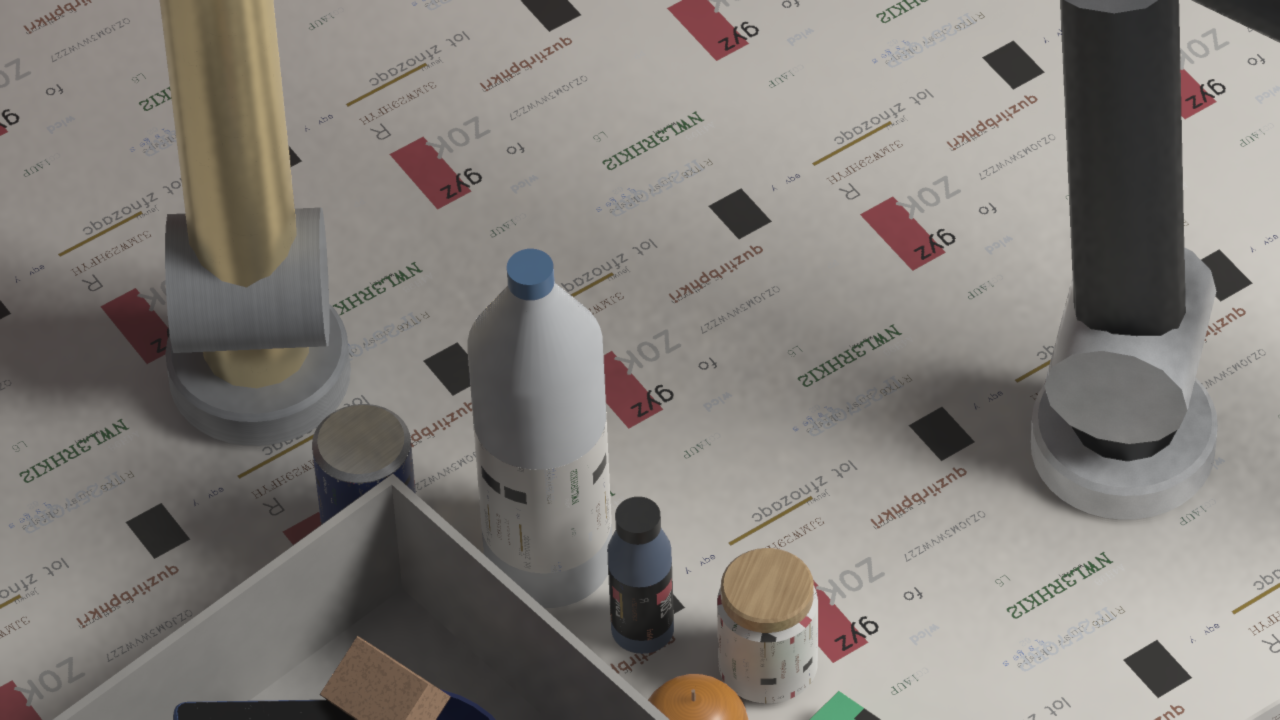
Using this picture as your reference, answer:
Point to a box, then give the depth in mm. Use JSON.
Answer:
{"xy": [381, 687], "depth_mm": 3541}

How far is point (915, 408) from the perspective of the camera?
12.529 ft

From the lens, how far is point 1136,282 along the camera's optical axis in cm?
359.3

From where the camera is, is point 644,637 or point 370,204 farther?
point 370,204

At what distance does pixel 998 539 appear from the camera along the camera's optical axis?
3.747 metres

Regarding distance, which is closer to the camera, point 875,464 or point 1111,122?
point 1111,122

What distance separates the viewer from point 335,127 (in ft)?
13.098

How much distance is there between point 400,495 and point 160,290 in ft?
1.146

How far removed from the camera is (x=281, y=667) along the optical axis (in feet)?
12.072

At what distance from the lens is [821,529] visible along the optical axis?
3.756 metres

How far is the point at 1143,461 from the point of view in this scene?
12.275 ft

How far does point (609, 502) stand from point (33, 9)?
67.5 cm

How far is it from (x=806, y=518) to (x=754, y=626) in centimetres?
18.1

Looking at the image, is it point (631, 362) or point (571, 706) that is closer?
point (571, 706)

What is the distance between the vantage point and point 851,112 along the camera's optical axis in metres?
3.989

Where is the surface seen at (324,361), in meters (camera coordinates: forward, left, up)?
(3.813, 0.219, -0.001)

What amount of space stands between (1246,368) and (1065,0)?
1.765 feet

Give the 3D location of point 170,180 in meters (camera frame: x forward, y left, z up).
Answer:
(3.965, 0.339, 0.129)
